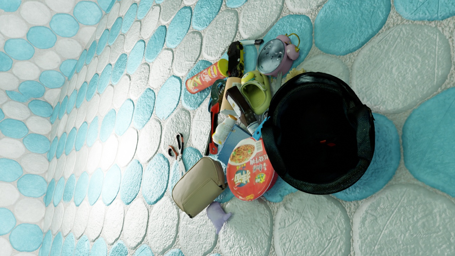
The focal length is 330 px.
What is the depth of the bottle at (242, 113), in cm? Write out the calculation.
Opposite edges: (229, 87), (255, 130)
Actual size across the view ≈ 15.7 cm
Size in the image = √((255 - 229)² + (130 - 87)²) = 50 px
Depth = focal length × actual size / size in the image = 330 × 15.7 / 50 = 103.6 cm
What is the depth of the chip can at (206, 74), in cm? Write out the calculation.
Opposite edges: (186, 89), (228, 64)
Actual size across the view ≈ 19.1 cm
Size in the image = √((228 - 186)² + (89 - 64)²) = 49 px
Depth = focal length × actual size / size in the image = 330 × 19.1 / 49 = 128.6 cm
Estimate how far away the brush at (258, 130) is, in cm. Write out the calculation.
Opposite edges: (301, 68), (254, 138)
Actual size across the view ≈ 24.8 cm
Size in the image = √((301 - 254)² + (138 - 68)²) = 84 px
Depth = focal length × actual size / size in the image = 330 × 24.8 / 84 = 97.4 cm
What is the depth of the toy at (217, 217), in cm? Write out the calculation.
Opposite edges: (232, 213), (216, 233)
Actual size across the view ≈ 8.3 cm
Size in the image = √((232 - 216)² + (233 - 213)²) = 26 px
Depth = focal length × actual size / size in the image = 330 × 8.3 / 26 = 105.3 cm
